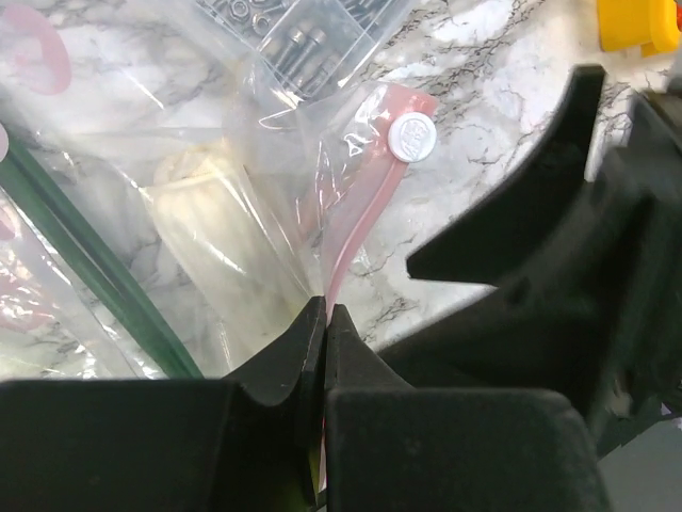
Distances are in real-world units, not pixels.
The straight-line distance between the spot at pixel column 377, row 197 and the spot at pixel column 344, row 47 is 100 mm.
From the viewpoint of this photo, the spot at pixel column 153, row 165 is 243 mm away.
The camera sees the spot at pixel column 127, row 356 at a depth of 252 mm.
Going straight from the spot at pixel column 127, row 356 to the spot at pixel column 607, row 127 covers 426 mm.
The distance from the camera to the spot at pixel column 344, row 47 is 266 mm.
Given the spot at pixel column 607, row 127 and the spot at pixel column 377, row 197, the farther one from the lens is the spot at pixel column 607, row 127.
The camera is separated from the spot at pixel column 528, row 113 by 335 mm.
